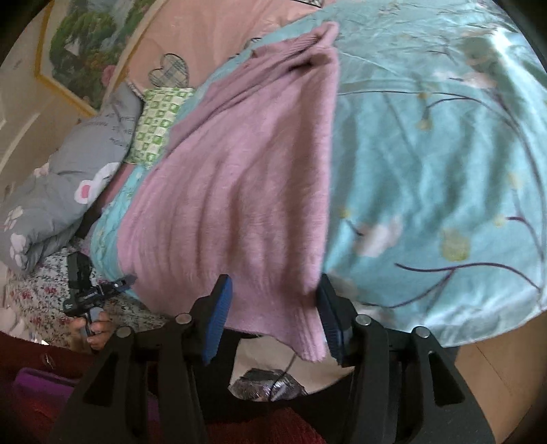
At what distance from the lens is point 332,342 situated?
0.074 meters

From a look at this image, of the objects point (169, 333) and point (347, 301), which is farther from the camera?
point (347, 301)

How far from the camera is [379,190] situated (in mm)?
92

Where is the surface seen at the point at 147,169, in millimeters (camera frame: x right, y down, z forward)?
(-464, -214, 676)

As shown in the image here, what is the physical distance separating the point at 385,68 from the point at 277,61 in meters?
0.267

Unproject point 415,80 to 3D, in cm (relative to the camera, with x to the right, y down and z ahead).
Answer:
(9.3, -9.4, 8.7)

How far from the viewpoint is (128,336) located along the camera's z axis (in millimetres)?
61

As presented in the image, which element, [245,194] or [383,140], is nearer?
[383,140]

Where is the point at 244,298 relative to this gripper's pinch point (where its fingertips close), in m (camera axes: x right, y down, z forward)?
(-0.020, 0.016, 0.019)

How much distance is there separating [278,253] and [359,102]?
0.363 ft

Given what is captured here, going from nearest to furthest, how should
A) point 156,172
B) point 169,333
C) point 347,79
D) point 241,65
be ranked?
1. point 169,333
2. point 347,79
3. point 156,172
4. point 241,65

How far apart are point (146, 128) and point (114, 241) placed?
0.459 metres

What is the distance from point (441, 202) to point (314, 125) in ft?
0.302

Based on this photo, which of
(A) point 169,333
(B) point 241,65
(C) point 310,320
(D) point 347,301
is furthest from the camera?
(B) point 241,65

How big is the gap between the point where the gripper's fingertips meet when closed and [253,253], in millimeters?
24

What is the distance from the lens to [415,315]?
8.1 centimetres

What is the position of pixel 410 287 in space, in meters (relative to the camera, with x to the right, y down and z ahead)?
(0.065, 0.029, 0.081)

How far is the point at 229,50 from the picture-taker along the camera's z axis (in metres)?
0.502

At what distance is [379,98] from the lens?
0.337ft

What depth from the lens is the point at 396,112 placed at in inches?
3.58

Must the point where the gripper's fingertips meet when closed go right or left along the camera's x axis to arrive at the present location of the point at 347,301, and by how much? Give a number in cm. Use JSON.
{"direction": "right", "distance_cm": 3.4}

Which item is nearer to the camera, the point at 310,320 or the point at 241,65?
the point at 310,320

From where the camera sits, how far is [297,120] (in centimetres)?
15.0

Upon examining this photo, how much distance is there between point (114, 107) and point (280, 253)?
1040 mm

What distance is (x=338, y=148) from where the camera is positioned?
11.3cm

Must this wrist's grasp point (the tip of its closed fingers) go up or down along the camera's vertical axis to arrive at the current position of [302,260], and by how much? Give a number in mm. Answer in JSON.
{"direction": "up", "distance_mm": 19}

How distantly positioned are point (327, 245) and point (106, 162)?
2.650 feet
